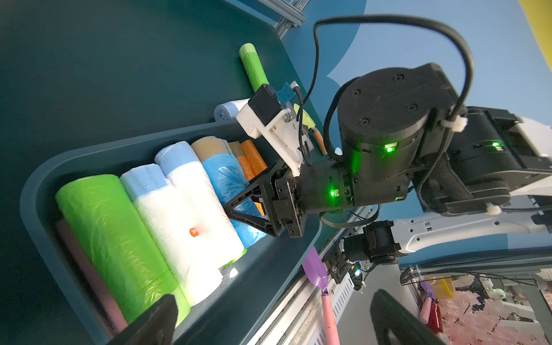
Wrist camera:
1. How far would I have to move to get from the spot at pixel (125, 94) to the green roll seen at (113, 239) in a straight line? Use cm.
23.1 cm.
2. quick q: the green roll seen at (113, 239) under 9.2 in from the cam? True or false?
True.
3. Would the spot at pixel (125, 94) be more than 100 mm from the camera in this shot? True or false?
True.
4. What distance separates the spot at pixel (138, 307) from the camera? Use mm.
158 mm.
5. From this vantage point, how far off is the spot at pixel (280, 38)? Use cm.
73.6 cm.
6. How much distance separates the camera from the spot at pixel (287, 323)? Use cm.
34.3 cm.
